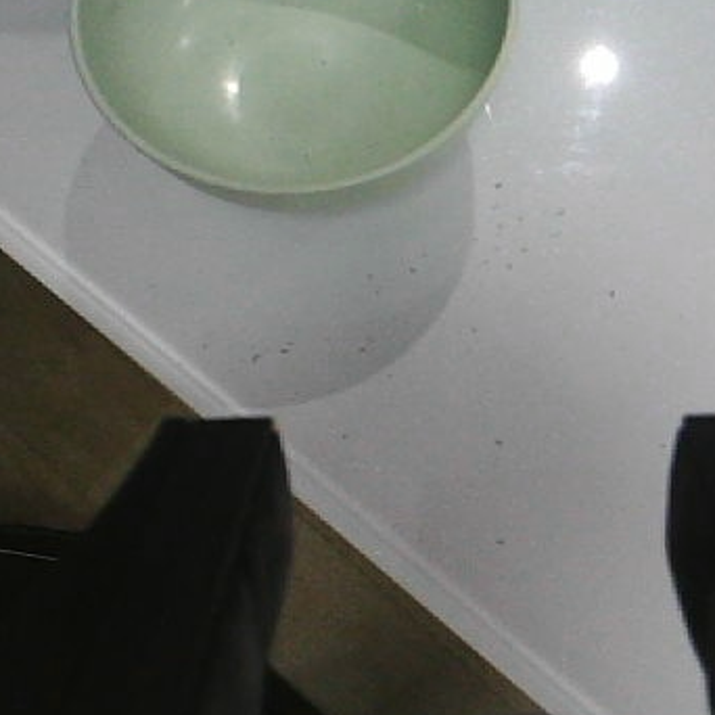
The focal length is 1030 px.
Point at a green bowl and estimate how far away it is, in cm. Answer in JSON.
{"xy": [291, 1], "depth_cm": 36.5}
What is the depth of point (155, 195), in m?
0.352
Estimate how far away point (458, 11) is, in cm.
34.2
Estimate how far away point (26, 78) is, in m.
0.370
